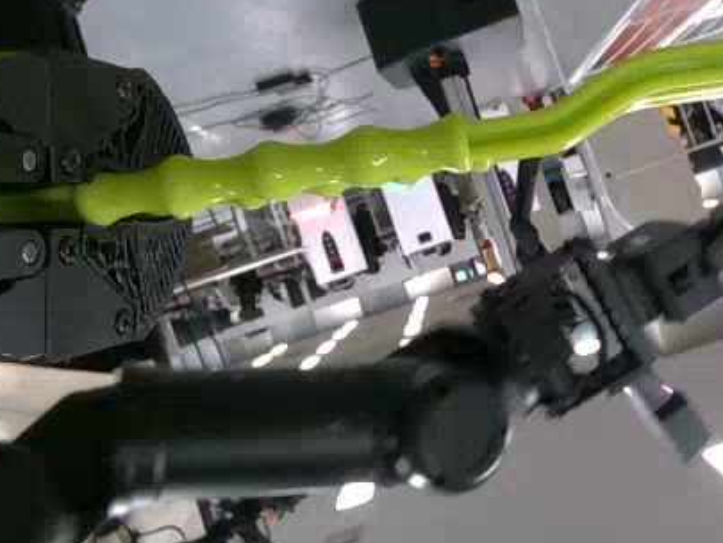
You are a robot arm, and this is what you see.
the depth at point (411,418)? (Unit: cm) Estimated at 42.7 cm.
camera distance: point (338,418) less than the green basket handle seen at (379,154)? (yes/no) no
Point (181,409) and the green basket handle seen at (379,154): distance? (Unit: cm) 29.9 cm
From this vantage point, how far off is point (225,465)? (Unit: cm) It's roughly 42.1 cm from the lens.
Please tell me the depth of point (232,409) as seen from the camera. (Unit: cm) 42.5 cm.
